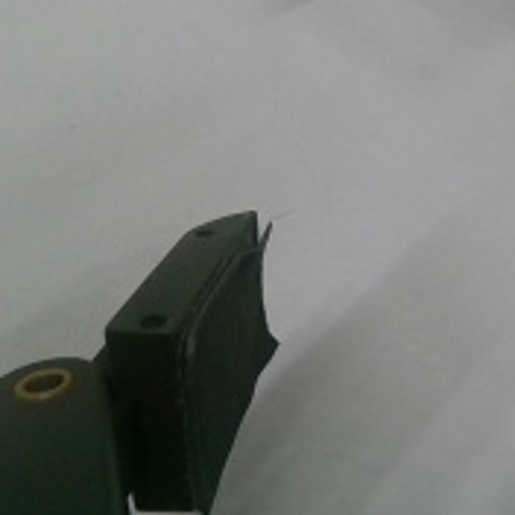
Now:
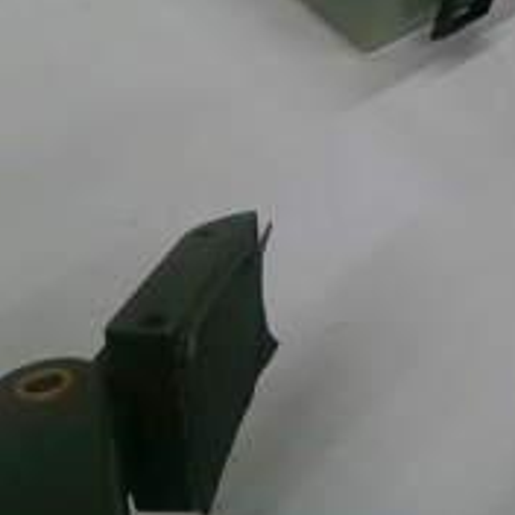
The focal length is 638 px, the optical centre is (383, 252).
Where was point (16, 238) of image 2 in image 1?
out of view
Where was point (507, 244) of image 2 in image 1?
[462, 131]
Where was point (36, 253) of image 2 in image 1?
out of view
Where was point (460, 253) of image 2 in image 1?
[413, 141]
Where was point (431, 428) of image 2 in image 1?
[387, 307]
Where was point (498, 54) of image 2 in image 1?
out of view
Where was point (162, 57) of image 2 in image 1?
out of view
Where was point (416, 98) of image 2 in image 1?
out of view
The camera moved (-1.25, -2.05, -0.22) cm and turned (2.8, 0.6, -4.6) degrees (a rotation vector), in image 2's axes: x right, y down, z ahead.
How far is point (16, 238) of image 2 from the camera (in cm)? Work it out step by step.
In image 1: out of view, so can't triangulate
Estimated depth ≈ 14.0 cm
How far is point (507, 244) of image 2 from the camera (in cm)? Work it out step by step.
In image 1: (462, 131)
Lens distortion: small
Without the rotation = (462, 131) rotated by (-2.8, -0.6, 4.6) degrees = (463, 170)
Shift in y = 170 − 244 = -74 px
Pixels from centre = 170 − 252 = -82 px
Depth = (focal length × move down − pixels from centre × move ahead) / shift = (638 × (-2.05) − (-82) × (-0.22)) / (-74) = (-1307.9 − 18.04) / (-74) = -1325.94 / (-74) = 17.9 cm
